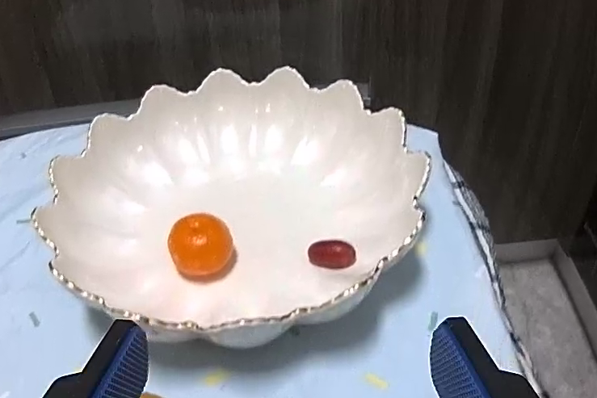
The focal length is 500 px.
<question>Exchanging the small dark red fruit at (332, 255) with the small orange fruit at (202, 248), does the small dark red fruit at (332, 255) travel toward the image's right or left side?</question>
<answer>Left</answer>
<question>To centre the small orange fruit at (202, 248), which direction would be productive to pan, right or left?</question>
<answer>Left</answer>
